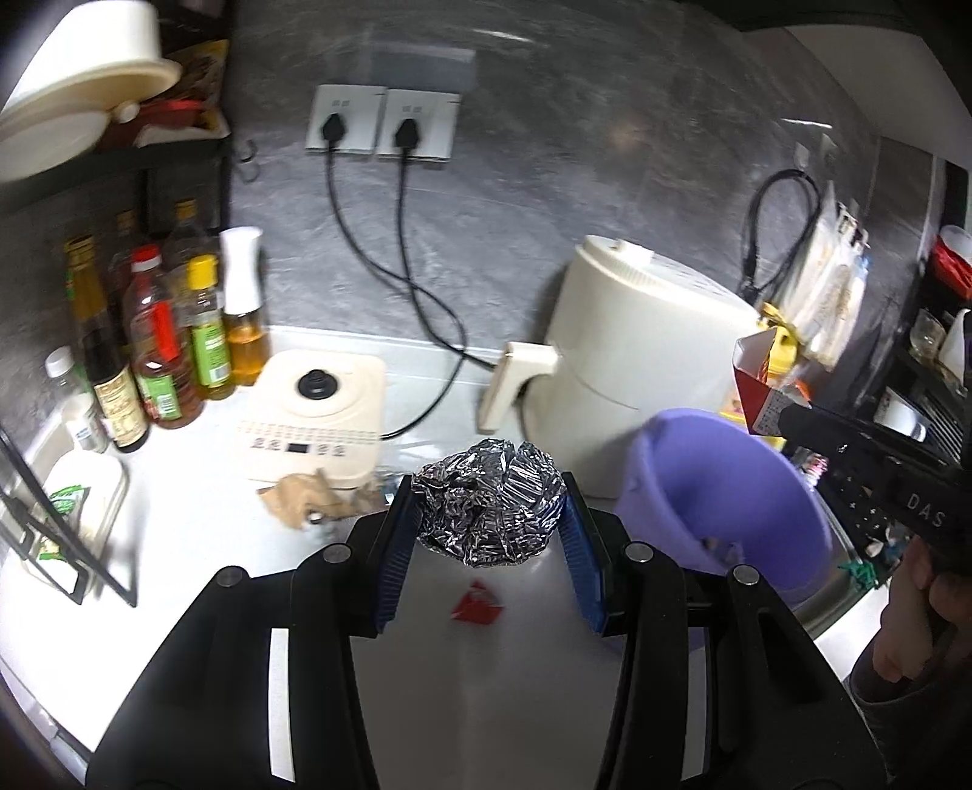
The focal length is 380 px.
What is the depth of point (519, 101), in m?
0.348
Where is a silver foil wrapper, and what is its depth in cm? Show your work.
Position in the image: (494, 500)
Endpoints: (423, 508), (565, 495)
Apparent size = sqrt((565 - 423)^2 + (508 - 495)^2) = 143 px
Real size ≈ 4.3 cm
Depth = focal length * real size / apparent size = 380 * 4.3 / 143 = 11.4 cm
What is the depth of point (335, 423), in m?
0.387
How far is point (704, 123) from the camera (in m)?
0.359
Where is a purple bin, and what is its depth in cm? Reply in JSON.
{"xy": [700, 478], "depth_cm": 31.4}
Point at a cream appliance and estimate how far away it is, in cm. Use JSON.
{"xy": [315, 404], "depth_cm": 40.3}
